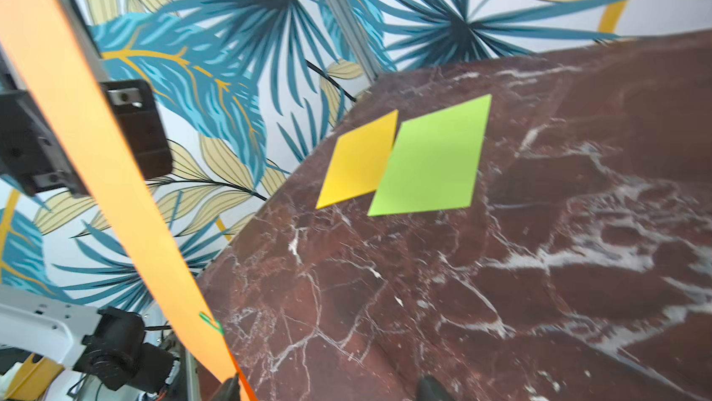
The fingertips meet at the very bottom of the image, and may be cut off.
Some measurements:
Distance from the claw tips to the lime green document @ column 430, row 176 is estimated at 0.372m.
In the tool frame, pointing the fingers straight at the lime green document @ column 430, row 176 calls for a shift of 0.148m to the right and 0.032m down.
